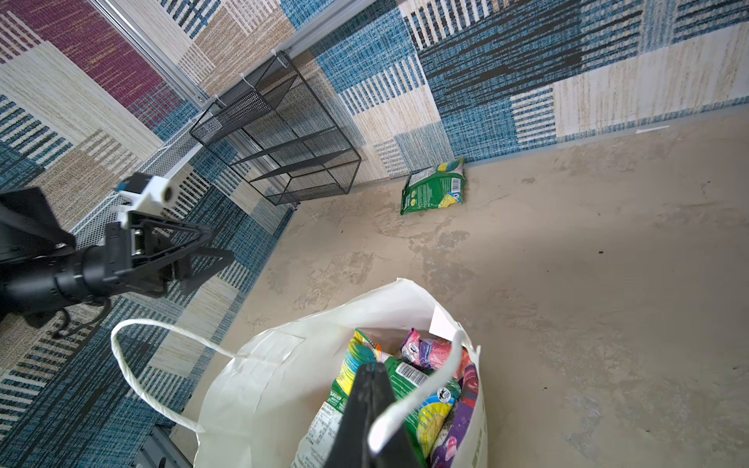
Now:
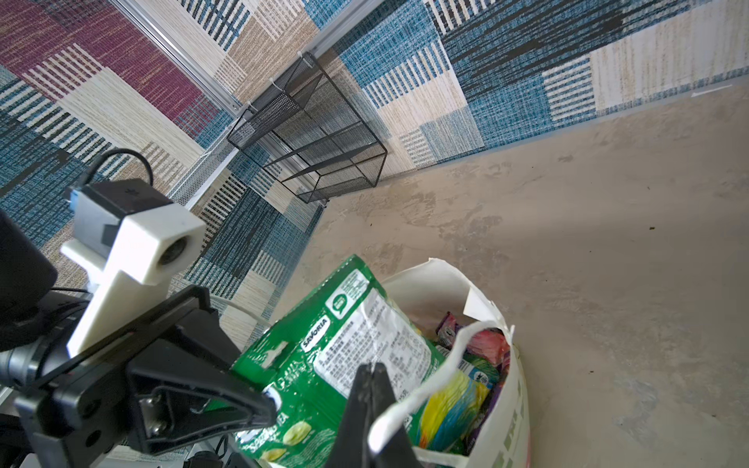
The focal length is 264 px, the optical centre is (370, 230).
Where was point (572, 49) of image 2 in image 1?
[537, 78]
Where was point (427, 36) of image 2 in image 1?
[405, 49]
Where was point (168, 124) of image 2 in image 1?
[121, 111]
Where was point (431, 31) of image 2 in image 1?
[409, 45]
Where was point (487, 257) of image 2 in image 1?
[453, 271]
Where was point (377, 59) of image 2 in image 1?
[354, 66]
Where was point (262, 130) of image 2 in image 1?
[231, 127]
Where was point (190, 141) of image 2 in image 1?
[147, 131]
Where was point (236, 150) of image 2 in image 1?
[200, 145]
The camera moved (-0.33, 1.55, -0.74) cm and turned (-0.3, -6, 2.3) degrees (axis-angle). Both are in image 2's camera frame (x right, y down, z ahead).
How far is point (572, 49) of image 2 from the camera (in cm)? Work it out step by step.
Match in image 1: (537, 78)
Lens distortion: small, but non-square pixels can throw off triangulation
Depth by eye ≈ 45.3 cm
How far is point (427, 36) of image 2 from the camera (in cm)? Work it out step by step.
Match in image 1: (405, 49)
Lens distortion: small, but non-square pixels can throw off triangulation
Depth by eye ≈ 51.6 cm
